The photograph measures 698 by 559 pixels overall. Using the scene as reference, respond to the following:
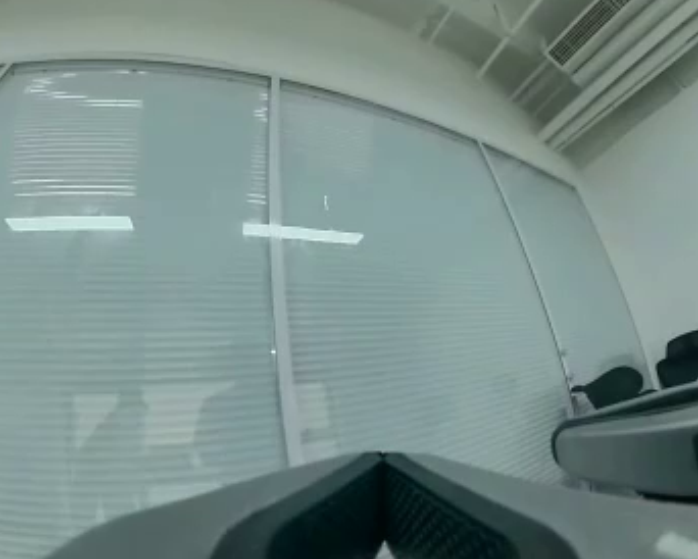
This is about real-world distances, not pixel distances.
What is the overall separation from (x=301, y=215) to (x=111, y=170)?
549 millimetres

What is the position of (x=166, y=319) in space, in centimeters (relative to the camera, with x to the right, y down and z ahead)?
(-40.7, 8.4, 63.5)

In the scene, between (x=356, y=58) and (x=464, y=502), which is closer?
(x=464, y=502)

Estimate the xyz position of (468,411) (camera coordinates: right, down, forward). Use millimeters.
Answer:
(348, 388, 814)

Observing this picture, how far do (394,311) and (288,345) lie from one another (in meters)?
0.33

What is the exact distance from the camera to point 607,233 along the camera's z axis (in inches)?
68.07

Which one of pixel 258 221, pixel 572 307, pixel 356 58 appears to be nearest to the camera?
pixel 258 221

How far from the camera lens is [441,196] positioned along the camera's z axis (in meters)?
1.17

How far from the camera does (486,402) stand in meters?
0.85

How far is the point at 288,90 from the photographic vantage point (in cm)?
112.7

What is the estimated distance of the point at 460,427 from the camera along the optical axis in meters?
0.79

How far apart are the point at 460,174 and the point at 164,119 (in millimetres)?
1168

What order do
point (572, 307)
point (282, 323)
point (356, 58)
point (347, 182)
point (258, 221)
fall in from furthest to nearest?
1. point (356, 58)
2. point (572, 307)
3. point (347, 182)
4. point (258, 221)
5. point (282, 323)

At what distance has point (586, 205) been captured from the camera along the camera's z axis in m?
1.84

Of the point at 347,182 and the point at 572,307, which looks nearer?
the point at 347,182

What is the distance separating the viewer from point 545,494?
0.06 meters

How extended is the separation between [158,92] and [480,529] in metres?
1.28

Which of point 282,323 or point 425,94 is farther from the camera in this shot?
point 425,94

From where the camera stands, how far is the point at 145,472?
492 millimetres

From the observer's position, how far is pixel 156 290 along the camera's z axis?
2.135ft

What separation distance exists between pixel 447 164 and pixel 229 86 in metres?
0.94

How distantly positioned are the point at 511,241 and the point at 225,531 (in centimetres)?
141.0

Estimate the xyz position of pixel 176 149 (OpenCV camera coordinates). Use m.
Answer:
(-0.508, -0.382, 0.822)
